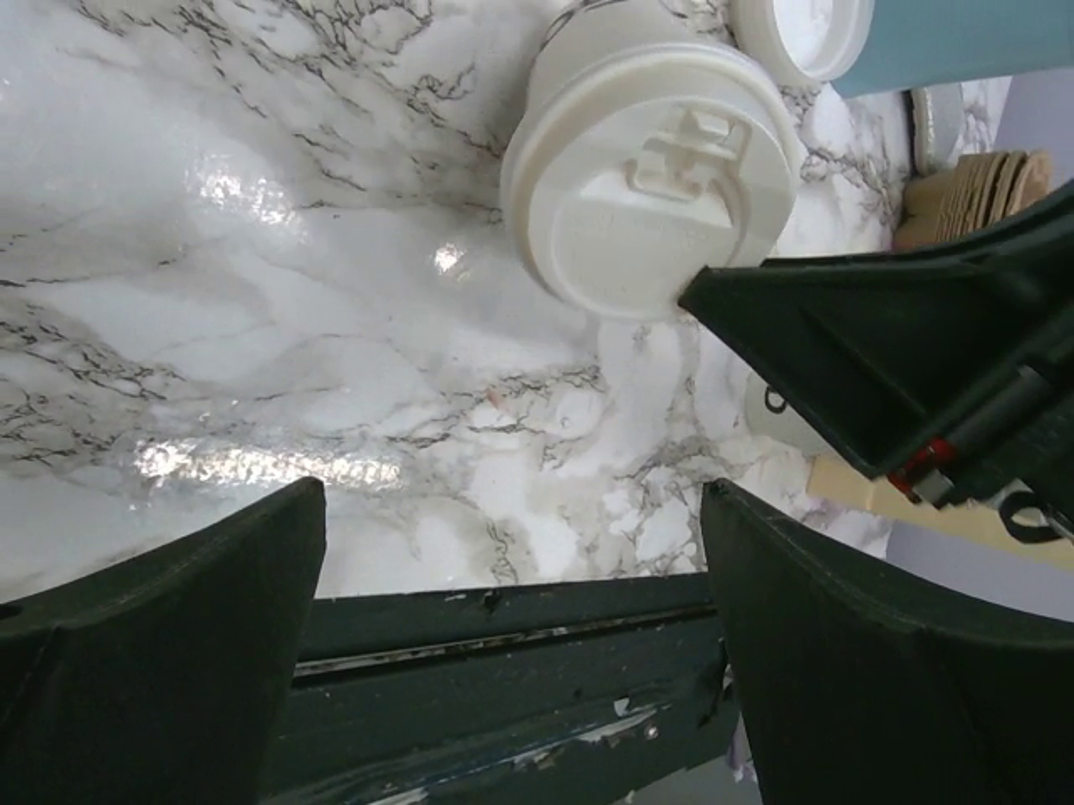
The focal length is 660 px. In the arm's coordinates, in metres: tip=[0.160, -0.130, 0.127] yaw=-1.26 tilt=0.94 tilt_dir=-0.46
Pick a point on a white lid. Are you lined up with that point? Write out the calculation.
White lid: pixel (802, 41)
Where the gripper would land if lowered vertically: (292, 401)
Offset right in the image ≈ 0.296 m
Offset up in the image ≈ 0.164 m
Image right, in the arm's axes = (cos(yaw), sin(yaw)) = (cos(-1.26), sin(-1.26)) = (0.306, -0.952)
Image up, in the arm's axes = (-sin(yaw), cos(yaw)) = (0.952, 0.306)
Move = offset right * image right + offset up * image up = 0.296 * (0.306, -0.952) + 0.164 * (0.952, 0.306) = (0.247, -0.232) m
New position = tip + move = (0.160, -0.130) + (0.247, -0.232) = (0.407, -0.362) m
Distance to move = sqrt(0.247^2 + (-0.232)^2) = 0.339 m
Lined up (within 0.02 m)? 0.339 >= 0.02, so no
